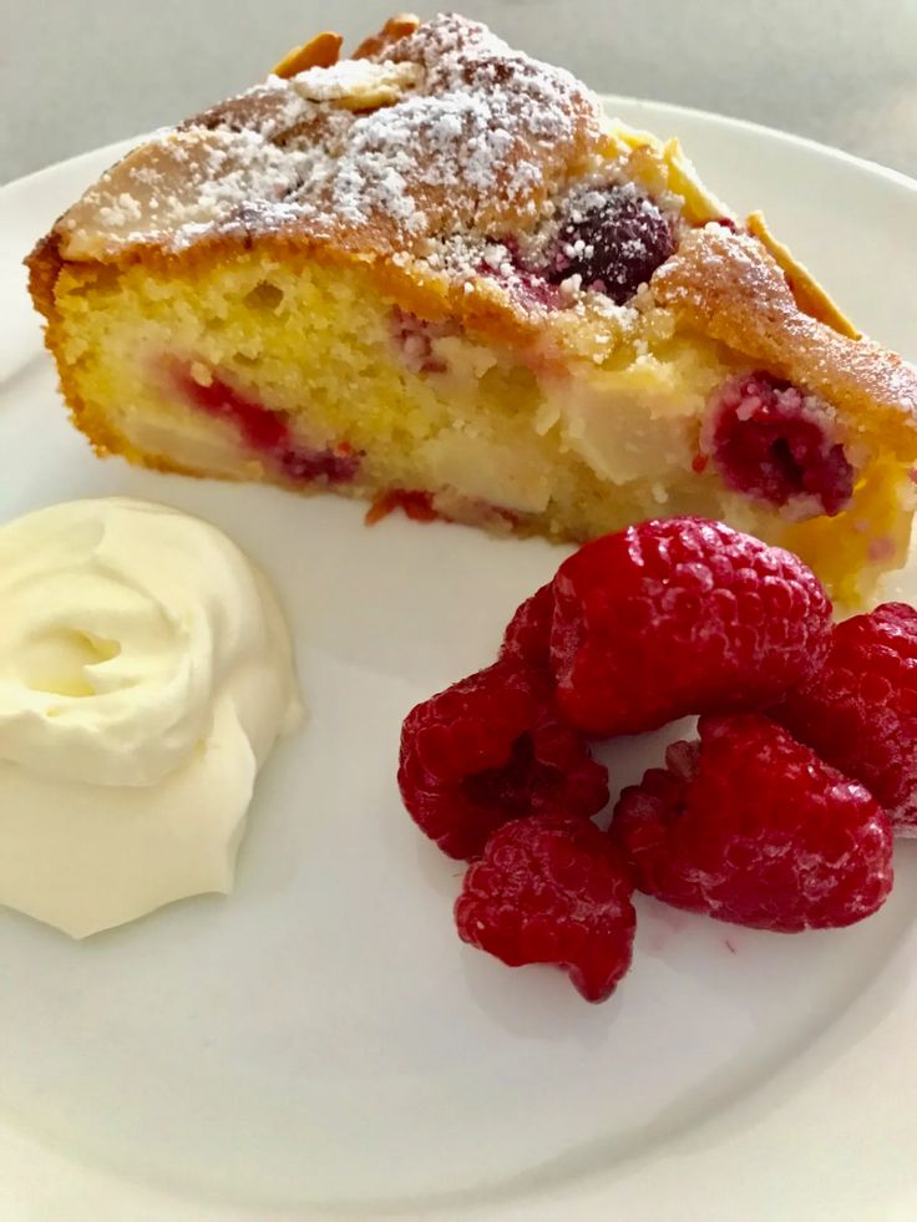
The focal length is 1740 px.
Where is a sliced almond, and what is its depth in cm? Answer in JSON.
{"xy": [359, 84], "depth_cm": 21.7}
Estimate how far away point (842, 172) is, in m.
0.242
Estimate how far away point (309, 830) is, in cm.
19.8
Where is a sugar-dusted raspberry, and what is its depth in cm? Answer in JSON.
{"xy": [680, 625], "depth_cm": 17.7}
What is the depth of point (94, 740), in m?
0.186
